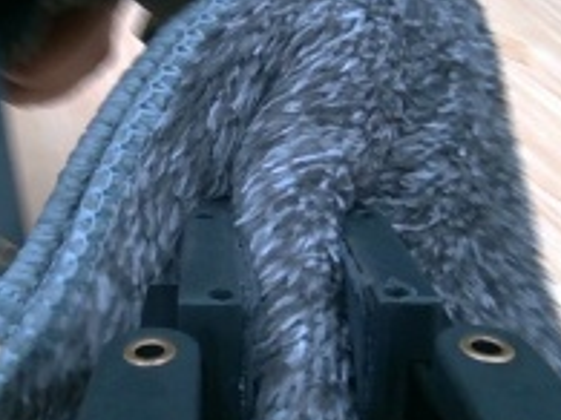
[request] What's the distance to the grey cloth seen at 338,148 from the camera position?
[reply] It's about 3.8 inches away.
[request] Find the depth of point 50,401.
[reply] That's 3.2 inches.
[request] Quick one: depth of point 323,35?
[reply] Roughly 3.9 inches from the viewpoint.
